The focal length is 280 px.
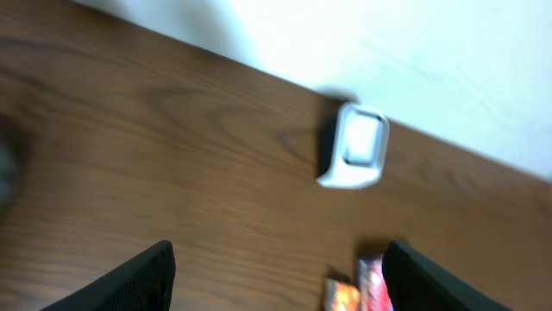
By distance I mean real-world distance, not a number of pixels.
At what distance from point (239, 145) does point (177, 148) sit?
8.8cm

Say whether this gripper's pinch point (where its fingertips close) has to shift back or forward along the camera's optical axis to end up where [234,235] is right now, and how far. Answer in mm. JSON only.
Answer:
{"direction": "forward", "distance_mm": 291}

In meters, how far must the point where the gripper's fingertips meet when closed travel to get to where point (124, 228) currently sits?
0.303

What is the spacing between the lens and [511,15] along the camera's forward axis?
0.300 m

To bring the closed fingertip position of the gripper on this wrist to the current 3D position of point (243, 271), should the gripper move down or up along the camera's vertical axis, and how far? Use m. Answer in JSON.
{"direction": "down", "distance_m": 0.124}

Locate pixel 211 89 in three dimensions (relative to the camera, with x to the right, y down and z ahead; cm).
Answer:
(-10.0, -9.9, 41.4)

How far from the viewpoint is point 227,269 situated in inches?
14.68

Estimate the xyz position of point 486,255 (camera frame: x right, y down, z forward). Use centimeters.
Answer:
(46.8, 22.4, 62.8)

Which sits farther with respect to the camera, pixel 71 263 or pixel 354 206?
pixel 354 206

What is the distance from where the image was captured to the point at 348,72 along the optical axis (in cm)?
42.6

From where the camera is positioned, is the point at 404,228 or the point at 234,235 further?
the point at 404,228

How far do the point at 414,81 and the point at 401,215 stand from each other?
252 millimetres

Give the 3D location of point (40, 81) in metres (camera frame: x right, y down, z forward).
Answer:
(-0.278, -0.087, 0.323)

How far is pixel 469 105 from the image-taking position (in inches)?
18.98

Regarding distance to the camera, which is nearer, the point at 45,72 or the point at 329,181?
the point at 45,72

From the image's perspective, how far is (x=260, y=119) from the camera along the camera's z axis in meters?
0.440

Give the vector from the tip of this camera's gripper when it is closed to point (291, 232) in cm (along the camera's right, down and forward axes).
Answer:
(2.0, 8.2, 33.0)

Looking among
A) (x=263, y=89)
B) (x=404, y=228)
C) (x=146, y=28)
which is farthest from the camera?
(x=404, y=228)

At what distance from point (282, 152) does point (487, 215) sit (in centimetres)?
55.5

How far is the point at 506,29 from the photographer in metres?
0.319

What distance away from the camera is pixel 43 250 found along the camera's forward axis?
11.58 inches

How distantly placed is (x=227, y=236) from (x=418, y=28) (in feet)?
1.163

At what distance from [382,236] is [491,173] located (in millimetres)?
415

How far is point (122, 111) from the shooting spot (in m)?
0.355

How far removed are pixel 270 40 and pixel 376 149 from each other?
22.5 cm

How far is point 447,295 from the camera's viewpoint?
60 mm

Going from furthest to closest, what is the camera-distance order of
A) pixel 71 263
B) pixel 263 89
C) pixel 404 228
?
pixel 404 228 → pixel 263 89 → pixel 71 263
